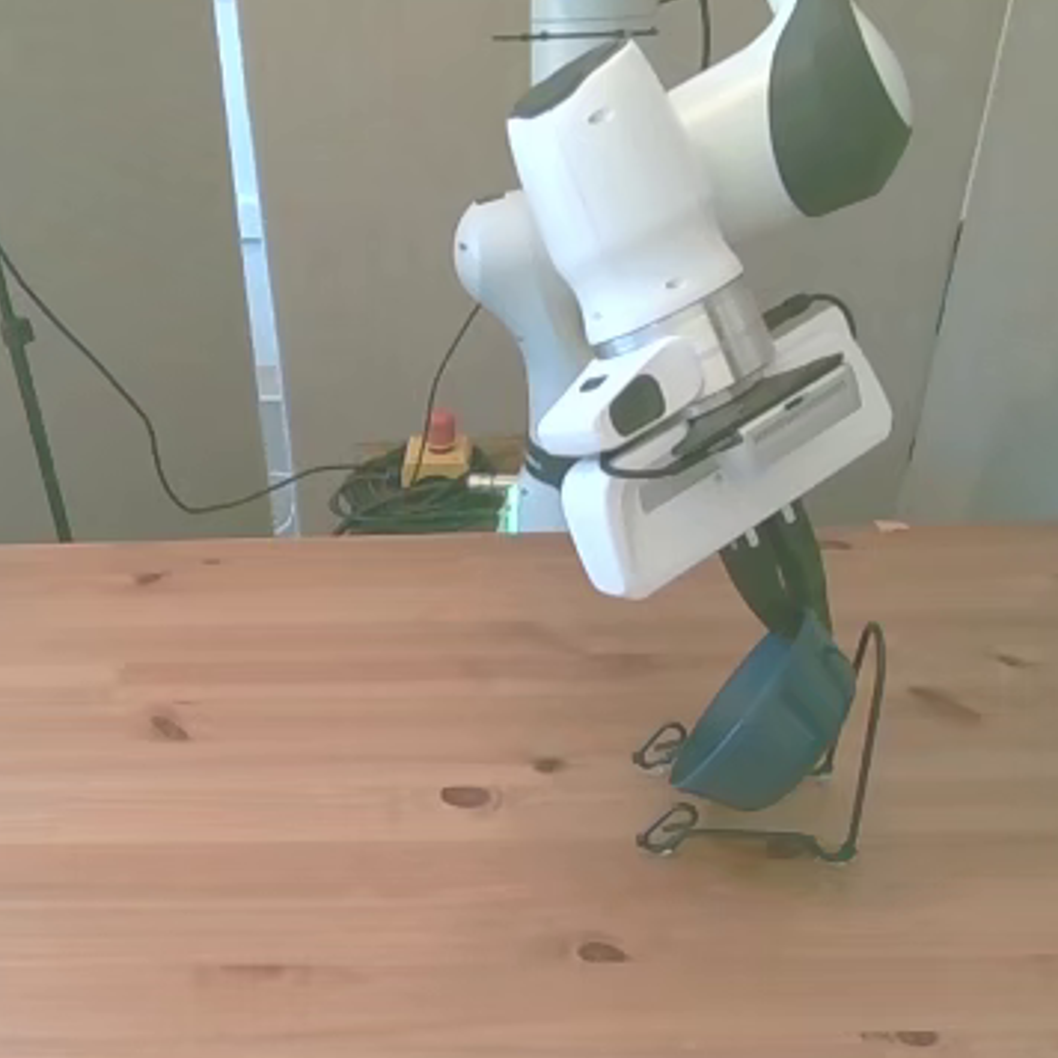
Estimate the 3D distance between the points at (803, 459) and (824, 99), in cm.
17.9
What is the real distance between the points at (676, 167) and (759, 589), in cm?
22.8
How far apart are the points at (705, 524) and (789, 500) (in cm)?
6.1
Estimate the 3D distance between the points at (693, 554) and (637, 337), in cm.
11.7
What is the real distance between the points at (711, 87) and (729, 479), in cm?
20.4
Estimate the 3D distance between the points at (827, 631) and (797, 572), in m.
0.040
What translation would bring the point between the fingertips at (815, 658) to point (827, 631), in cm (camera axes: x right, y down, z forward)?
0.2, -1.5, -1.2
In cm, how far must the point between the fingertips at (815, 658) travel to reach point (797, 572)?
5.7
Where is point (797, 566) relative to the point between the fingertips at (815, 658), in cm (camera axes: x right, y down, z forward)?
-1.8, -5.2, -2.3
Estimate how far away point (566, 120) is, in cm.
55.6
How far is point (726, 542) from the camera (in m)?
0.634
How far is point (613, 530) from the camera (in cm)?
59.2
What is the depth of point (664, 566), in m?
0.609
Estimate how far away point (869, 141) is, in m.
0.578
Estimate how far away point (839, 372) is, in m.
0.638
